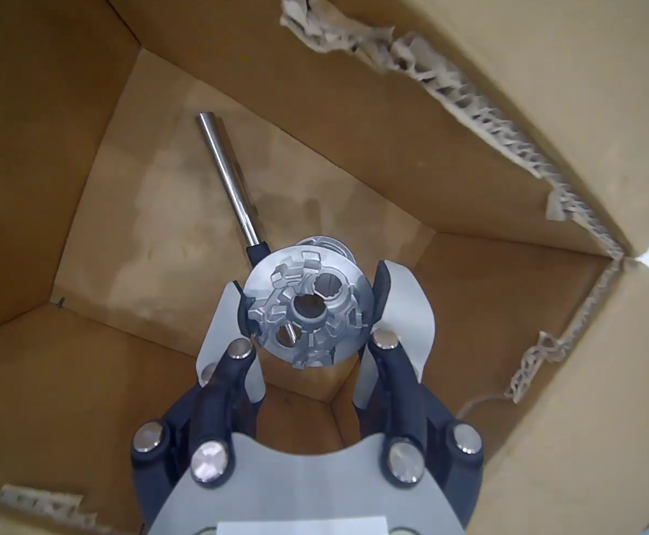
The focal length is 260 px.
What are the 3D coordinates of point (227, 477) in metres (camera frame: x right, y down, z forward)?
(-0.021, 0.046, 0.058)

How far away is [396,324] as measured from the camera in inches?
3.56

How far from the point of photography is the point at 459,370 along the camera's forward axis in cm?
18.0

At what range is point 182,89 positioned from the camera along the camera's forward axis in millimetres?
199

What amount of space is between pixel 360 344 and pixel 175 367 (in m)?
0.199

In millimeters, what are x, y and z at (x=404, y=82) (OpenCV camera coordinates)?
(30, -69, 94)

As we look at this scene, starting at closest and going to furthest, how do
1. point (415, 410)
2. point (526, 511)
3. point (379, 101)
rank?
point (415, 410) < point (379, 101) < point (526, 511)

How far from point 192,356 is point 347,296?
0.213 meters

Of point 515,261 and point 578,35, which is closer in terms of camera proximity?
point 578,35

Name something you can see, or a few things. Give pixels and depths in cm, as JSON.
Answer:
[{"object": "brown cardboard box", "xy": [469, 200], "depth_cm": 16.2}, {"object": "polished steel rod", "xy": [230, 174], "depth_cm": 20.9}, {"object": "toothed hub", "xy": [283, 289], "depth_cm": 11.3}]

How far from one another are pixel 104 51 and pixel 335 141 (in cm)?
16.0

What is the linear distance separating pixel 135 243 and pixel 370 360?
230 mm

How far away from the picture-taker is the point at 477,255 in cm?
20.8

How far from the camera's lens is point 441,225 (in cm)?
24.0

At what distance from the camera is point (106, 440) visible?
0.160m

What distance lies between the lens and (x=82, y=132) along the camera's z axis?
17.0 cm

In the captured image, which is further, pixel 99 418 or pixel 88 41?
pixel 99 418

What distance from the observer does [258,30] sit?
0.104 m
